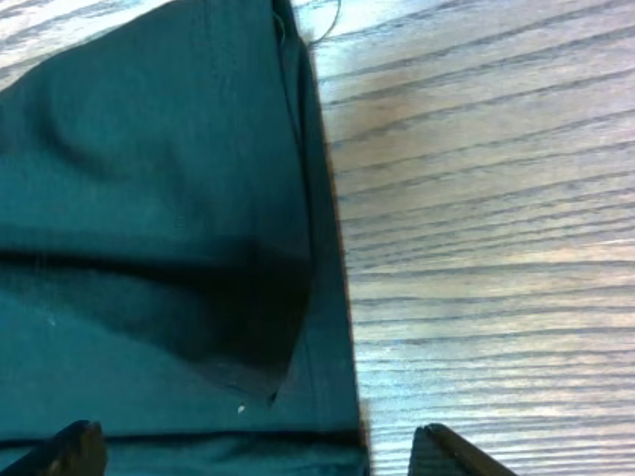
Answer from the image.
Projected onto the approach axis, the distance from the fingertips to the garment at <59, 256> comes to 102 millimeters.
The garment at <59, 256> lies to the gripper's left.
